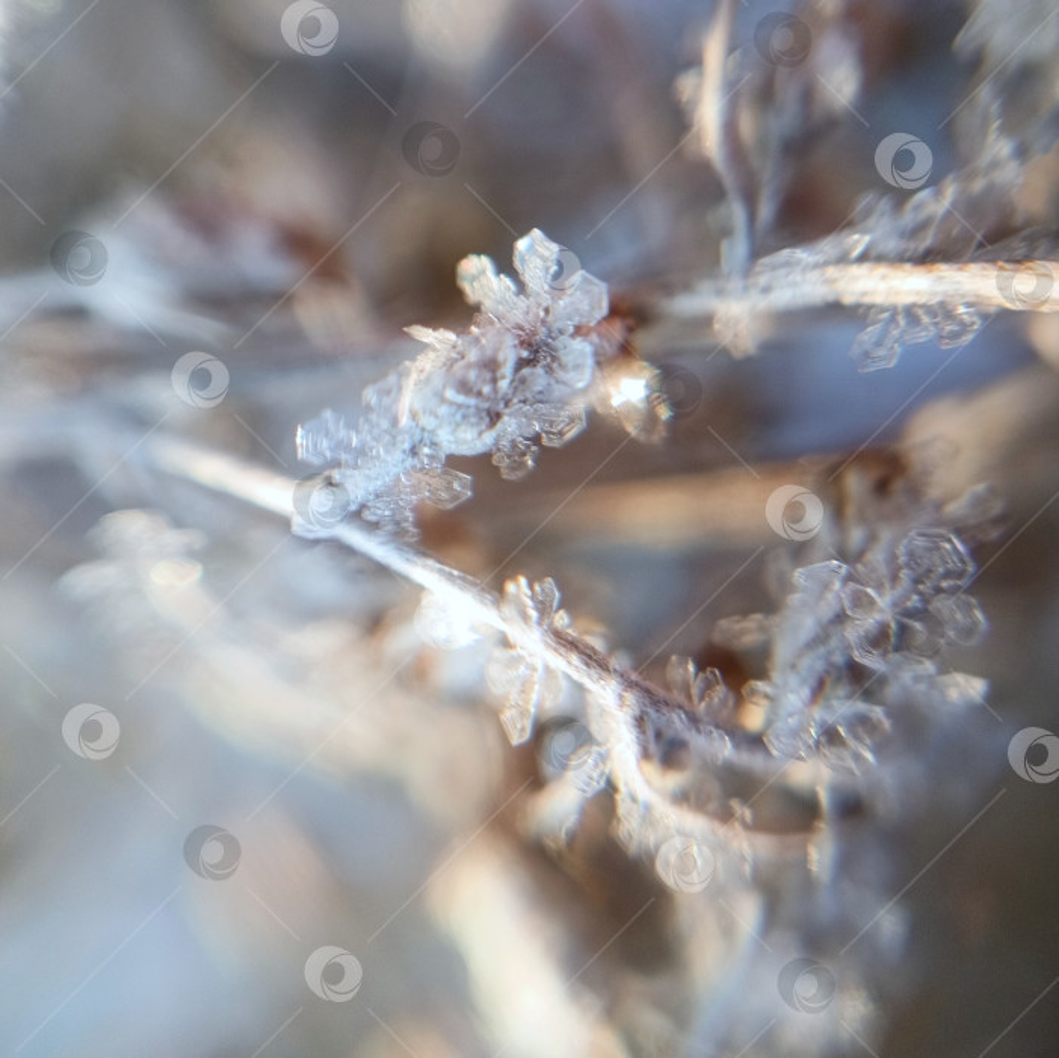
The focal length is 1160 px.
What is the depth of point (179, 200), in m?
0.020
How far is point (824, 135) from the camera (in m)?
0.019
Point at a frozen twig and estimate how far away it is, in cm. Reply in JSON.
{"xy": [538, 643], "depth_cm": 1.9}
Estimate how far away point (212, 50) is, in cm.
2.0
